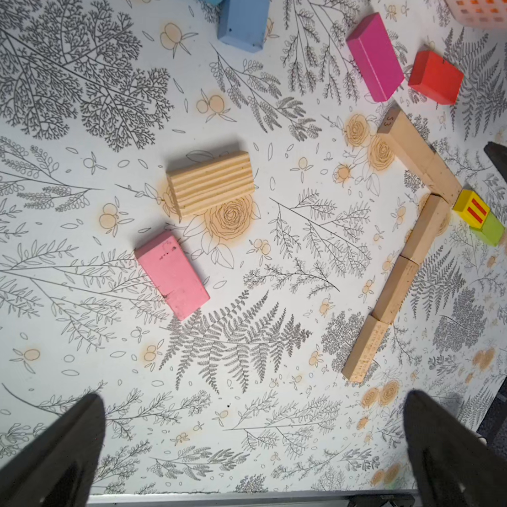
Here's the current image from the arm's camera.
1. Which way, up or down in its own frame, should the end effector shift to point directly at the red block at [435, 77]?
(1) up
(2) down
1
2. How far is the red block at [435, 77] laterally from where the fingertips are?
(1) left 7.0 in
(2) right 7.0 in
2
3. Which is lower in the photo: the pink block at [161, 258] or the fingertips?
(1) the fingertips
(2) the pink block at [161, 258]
1
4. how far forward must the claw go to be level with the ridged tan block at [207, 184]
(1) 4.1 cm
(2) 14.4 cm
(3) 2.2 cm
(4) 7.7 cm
2
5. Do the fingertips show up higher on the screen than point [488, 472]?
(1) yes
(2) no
1
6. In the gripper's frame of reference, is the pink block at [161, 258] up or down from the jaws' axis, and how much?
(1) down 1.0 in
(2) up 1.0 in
1
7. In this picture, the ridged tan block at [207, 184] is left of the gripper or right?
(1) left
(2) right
1
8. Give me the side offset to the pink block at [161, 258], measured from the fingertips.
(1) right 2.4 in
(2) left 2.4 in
2
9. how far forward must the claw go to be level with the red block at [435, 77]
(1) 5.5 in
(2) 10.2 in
2
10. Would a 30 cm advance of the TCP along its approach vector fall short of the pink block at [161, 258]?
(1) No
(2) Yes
1
